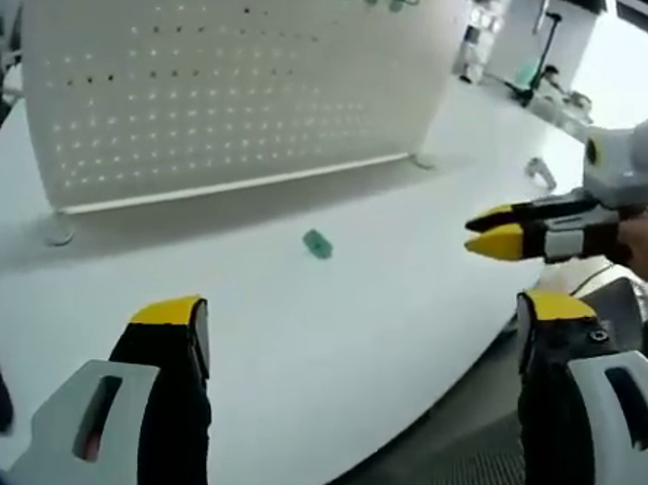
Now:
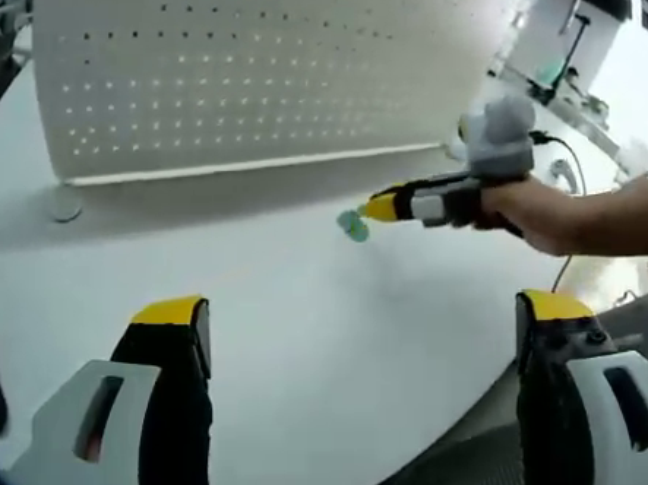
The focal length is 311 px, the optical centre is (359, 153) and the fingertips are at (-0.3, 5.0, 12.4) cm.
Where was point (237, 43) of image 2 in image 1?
[207, 78]
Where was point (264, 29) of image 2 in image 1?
[230, 65]
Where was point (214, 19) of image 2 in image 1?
[181, 59]
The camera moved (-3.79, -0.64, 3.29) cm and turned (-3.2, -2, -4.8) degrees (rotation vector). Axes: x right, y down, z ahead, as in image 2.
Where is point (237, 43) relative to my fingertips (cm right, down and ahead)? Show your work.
Match in image 1: (207, 78)
Lens distortion: too large to triangulate
Estimated depth ≈ 29.1 cm
Right of the camera ≈ -12.6 cm
Down from the camera ≈ -11.5 cm
Offset = (right, down, depth) - fingertips = (-12.6, -11.5, 29.1) - (-0.3, 5.0, 12.4) = (-12.3, -16.5, 16.7) cm
Between the fingers? no
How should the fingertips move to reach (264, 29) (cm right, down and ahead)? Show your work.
Match in image 1: (230, 65)
Lens distortion: too large to triangulate
Estimated depth ≈ 29.8 cm
Right of the camera ≈ -10.0 cm
Down from the camera ≈ -13.0 cm
Offset = (right, down, depth) - fingertips = (-10.0, -13.0, 29.8) - (-0.3, 5.0, 12.4) = (-9.7, -18.0, 17.4) cm
Between the fingers? no
